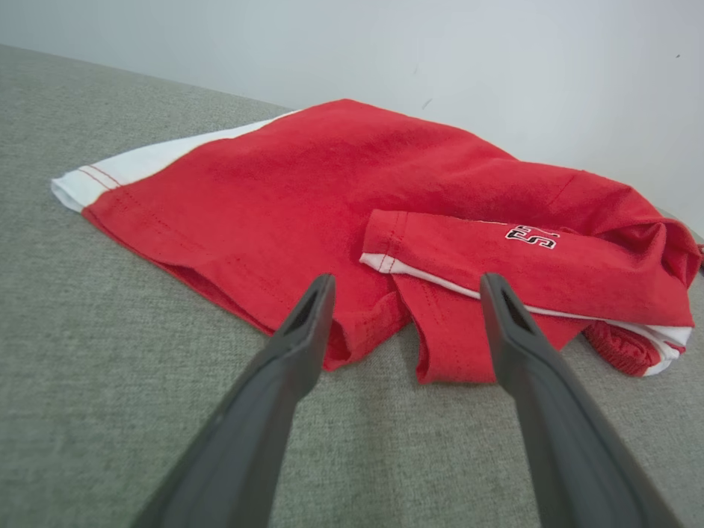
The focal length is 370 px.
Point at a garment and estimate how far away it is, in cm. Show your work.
Pixel: (265, 204)
Edges: (82, 166), (691, 328)
Apparent span = √((691 − 82)² + (328 − 166)²) = 630 px
Real span ≈ 30.1 cm
Depth = focal length × real span ÷ apparent span = 370 × 30.1 ÷ 630 = 17.7 cm
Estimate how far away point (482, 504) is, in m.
0.129
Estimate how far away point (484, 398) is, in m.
0.159
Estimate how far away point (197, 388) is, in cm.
12.1
